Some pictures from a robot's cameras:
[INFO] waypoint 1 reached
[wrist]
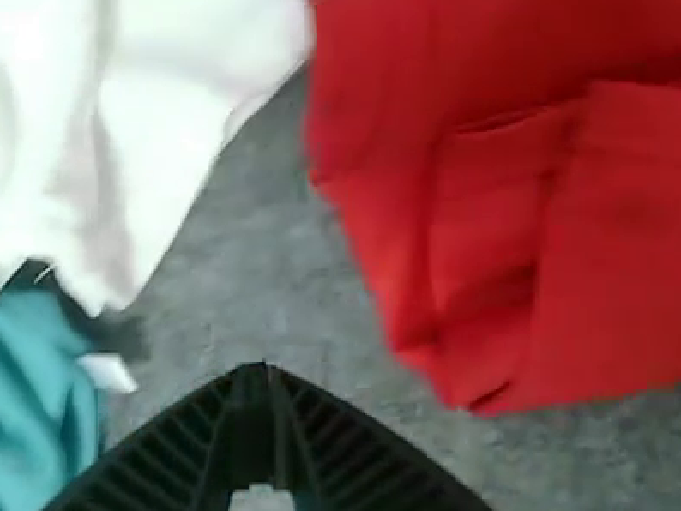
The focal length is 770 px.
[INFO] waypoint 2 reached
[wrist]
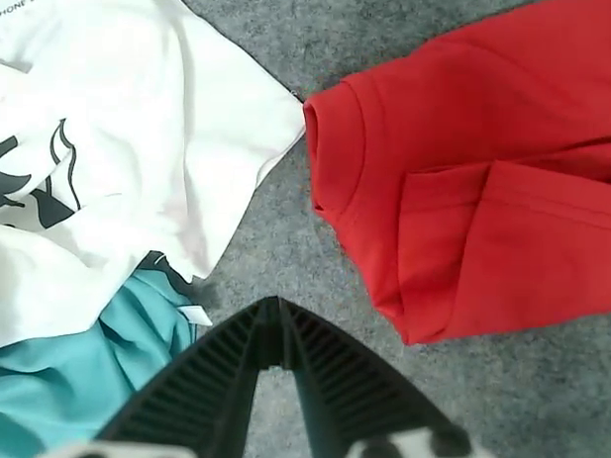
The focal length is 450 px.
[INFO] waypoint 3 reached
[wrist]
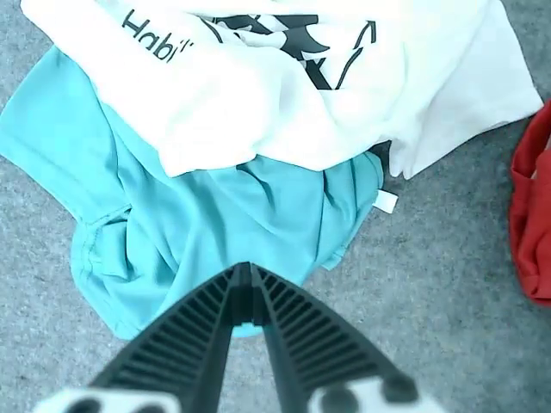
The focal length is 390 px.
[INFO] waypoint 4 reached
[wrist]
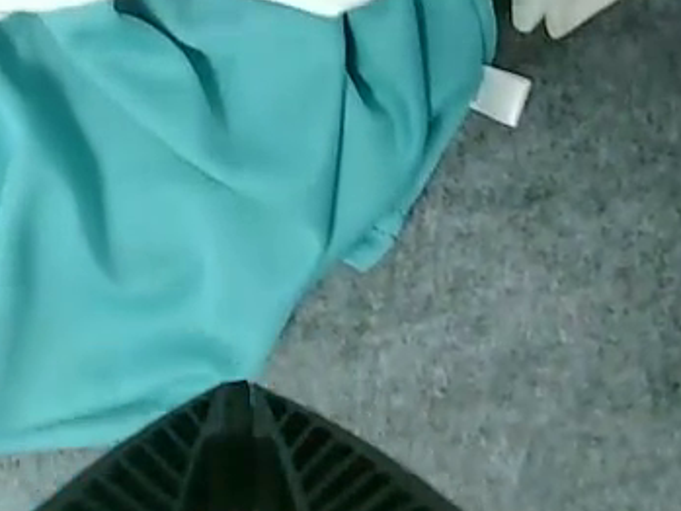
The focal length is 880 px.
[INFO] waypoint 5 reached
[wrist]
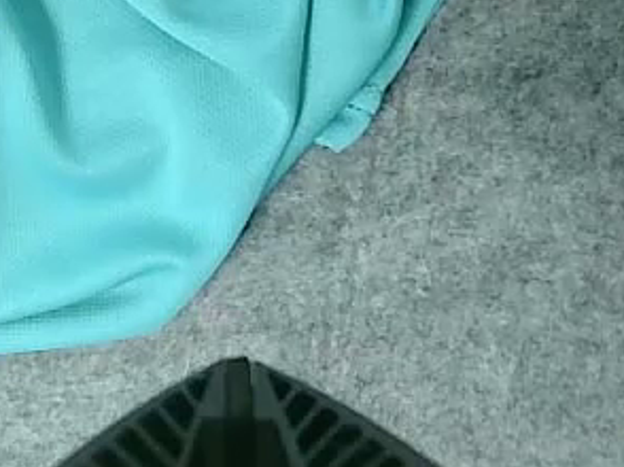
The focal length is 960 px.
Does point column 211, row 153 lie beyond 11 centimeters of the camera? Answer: Yes
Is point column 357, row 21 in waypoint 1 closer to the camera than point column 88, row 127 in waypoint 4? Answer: Yes
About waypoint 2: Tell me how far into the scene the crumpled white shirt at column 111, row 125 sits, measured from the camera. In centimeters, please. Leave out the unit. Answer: 18.3
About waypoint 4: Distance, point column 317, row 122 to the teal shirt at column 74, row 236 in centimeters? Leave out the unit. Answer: 6.7
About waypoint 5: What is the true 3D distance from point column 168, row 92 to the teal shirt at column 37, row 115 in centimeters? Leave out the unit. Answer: 3.1
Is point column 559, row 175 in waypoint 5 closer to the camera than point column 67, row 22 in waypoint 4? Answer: No
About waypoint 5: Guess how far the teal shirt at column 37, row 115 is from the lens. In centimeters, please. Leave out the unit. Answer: 22.2
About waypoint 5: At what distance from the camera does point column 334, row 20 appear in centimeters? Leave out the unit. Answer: 21.2
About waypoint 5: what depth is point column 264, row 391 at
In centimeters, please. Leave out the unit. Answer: 12.7
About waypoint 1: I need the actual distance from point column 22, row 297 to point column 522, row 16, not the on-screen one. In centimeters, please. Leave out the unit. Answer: 14.2
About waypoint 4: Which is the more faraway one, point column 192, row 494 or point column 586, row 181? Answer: point column 586, row 181
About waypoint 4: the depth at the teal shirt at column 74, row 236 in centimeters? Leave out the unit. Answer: 21.7
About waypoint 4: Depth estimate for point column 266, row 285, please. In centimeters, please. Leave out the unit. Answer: 22.0
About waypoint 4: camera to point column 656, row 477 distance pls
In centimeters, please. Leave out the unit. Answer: 24.4
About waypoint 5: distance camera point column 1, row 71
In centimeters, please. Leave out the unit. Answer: 21.8
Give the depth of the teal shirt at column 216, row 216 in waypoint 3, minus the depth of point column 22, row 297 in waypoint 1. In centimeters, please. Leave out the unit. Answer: 4.9
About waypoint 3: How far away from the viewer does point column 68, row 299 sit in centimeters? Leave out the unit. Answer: 28.4
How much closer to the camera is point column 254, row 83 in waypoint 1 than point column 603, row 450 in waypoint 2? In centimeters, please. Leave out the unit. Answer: 2.7
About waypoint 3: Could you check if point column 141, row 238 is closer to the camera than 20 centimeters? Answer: No
